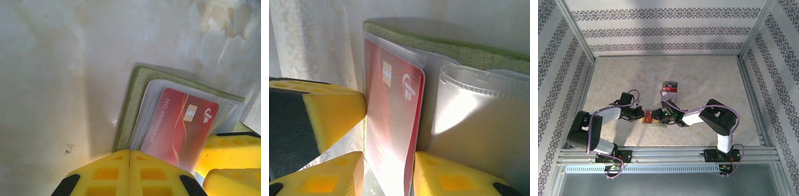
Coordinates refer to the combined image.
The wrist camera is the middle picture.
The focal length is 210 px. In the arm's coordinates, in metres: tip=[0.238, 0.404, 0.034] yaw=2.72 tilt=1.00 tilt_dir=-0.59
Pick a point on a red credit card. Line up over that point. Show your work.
Red credit card: pixel (394, 108)
Where the gripper would land: (404, 154)
Gap right in the image ≈ -0.010 m
Gap up in the image ≈ 0.021 m
Image right, in the arm's axes = (cos(yaw), sin(yaw)) = (cos(2.72), sin(2.72)) = (-0.912, 0.409)
Image up, in the arm's axes = (-sin(yaw), cos(yaw)) = (-0.409, -0.912)
Move = gap right × image right + gap up × image up = -0.010 × (-0.912, 0.409) + 0.021 × (-0.409, -0.912) = (0.001, -0.023) m
Target = tip + move = (0.238, 0.404) + (0.001, -0.023) = (0.239, 0.381) m
Distance to move = √(0.001² + (-0.023)²) = 0.023 m
Lined up before the move (within 0.02 m)? 0.023 ≥ 0.02, so no
